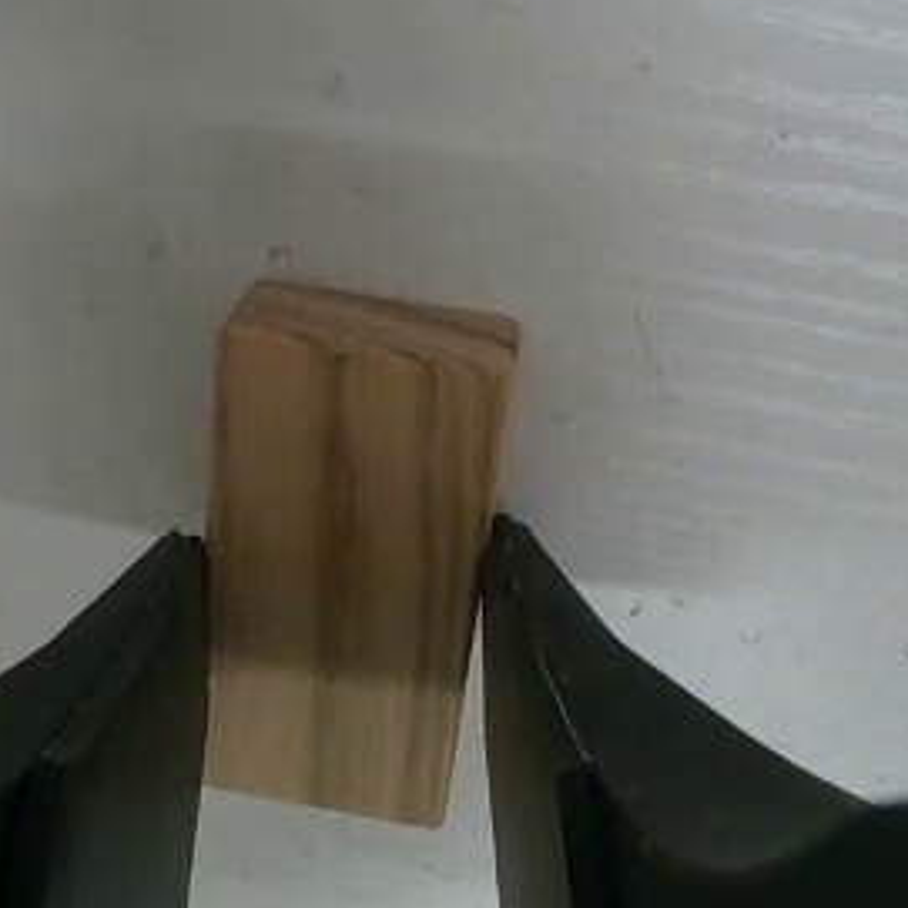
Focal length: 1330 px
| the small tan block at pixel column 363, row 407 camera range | 13.0 cm. |
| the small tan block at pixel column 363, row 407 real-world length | 5.7 cm. |
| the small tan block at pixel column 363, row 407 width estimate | 2.8 cm. |
